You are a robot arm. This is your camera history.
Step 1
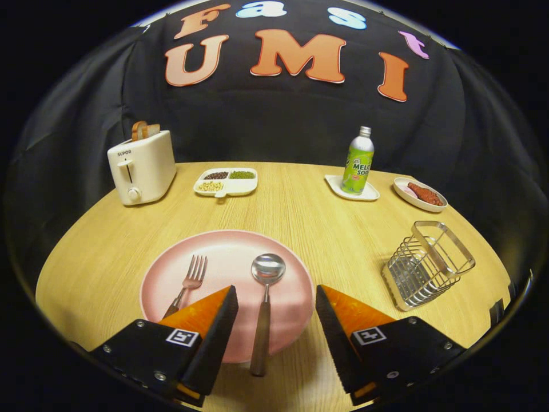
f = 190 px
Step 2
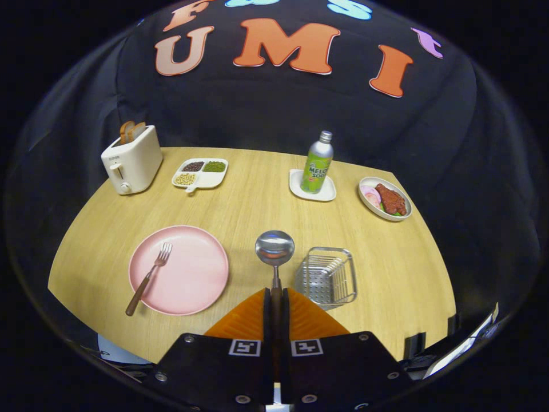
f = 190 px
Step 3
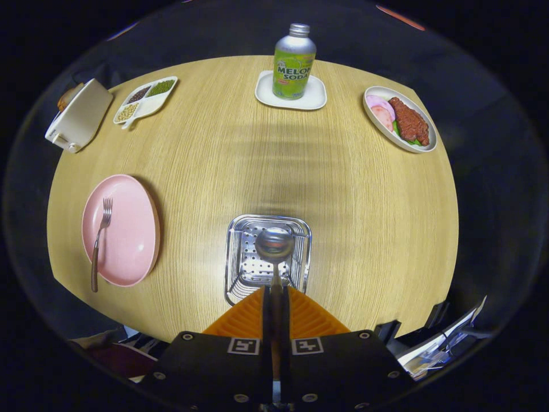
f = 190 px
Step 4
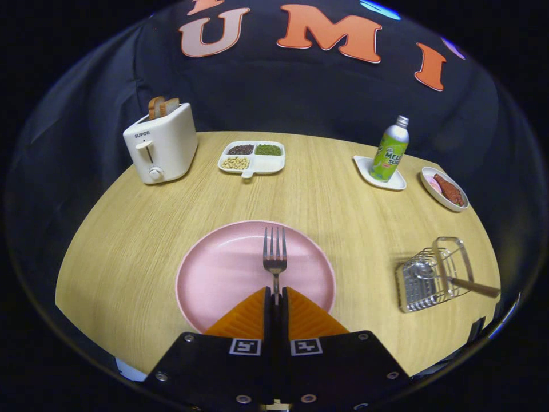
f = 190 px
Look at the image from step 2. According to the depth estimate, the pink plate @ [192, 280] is 11.3 inches from the camera.
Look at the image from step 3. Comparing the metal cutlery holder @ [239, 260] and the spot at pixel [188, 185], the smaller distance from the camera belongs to the metal cutlery holder @ [239, 260].
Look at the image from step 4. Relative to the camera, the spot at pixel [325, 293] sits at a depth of 8.1 inches.
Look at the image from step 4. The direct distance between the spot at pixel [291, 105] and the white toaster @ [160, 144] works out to 18.3 inches.
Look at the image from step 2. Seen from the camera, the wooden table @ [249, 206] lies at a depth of 17.9 inches.
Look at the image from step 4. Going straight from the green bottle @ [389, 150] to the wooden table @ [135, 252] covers 21.6 inches.
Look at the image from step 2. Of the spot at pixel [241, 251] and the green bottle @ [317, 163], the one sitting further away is the green bottle @ [317, 163].
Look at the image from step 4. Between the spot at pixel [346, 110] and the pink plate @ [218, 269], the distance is 26.0 inches.
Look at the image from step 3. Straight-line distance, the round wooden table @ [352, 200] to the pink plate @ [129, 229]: 14.5 inches.
